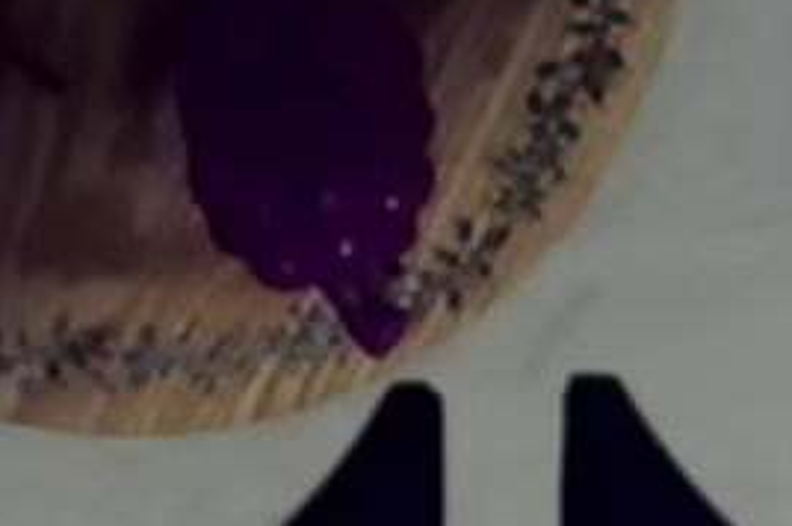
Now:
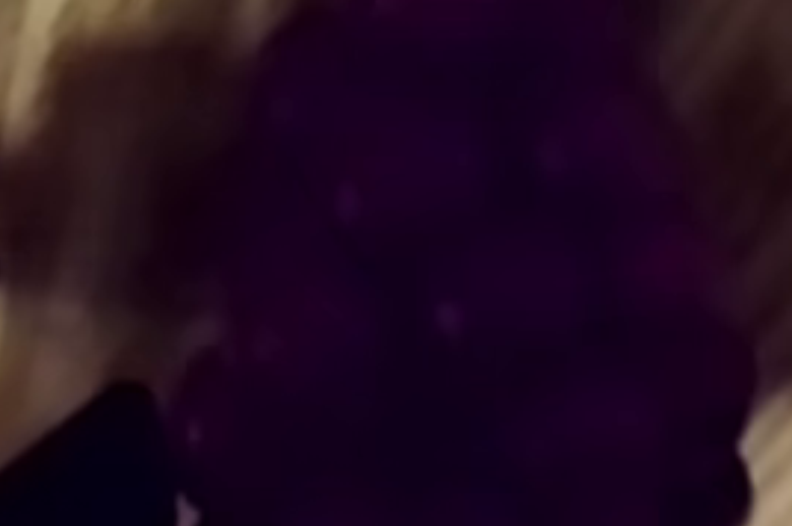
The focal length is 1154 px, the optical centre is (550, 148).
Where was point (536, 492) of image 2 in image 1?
[337, 82]
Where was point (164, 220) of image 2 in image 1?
[142, 57]
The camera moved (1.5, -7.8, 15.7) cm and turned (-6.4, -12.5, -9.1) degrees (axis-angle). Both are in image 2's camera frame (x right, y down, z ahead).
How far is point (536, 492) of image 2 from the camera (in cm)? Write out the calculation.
Same point in image 1: (337, 82)
Lens distortion: too large to triangulate
Estimated depth ≈ 10.1 cm
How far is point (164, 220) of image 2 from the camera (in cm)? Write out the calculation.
Same point in image 1: (142, 57)
Lens distortion: too large to triangulate
Estimated depth ≈ 14.3 cm
